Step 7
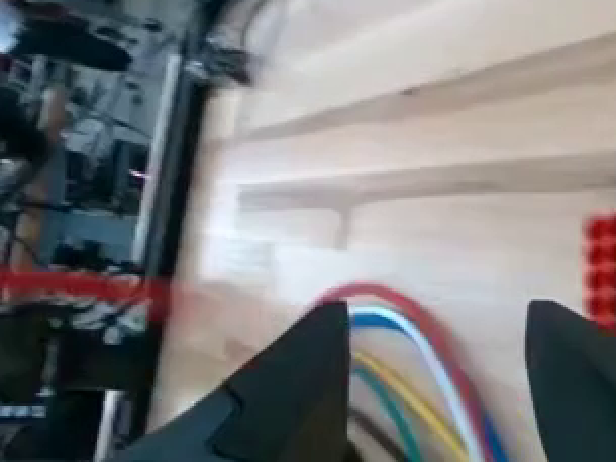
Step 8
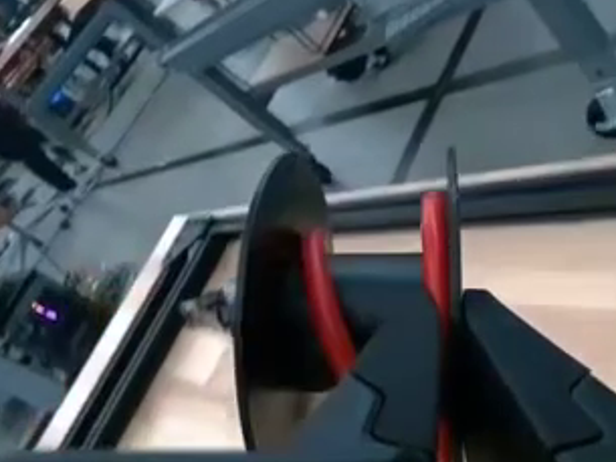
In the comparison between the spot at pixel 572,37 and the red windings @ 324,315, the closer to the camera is the red windings @ 324,315.
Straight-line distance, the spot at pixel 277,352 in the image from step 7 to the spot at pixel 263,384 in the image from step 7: 0.009 m.
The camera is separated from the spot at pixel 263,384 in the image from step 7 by 0.074 m.
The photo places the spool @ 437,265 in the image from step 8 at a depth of 0.105 m.
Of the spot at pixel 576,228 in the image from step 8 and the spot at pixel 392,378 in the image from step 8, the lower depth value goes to the spot at pixel 392,378 in the image from step 8.
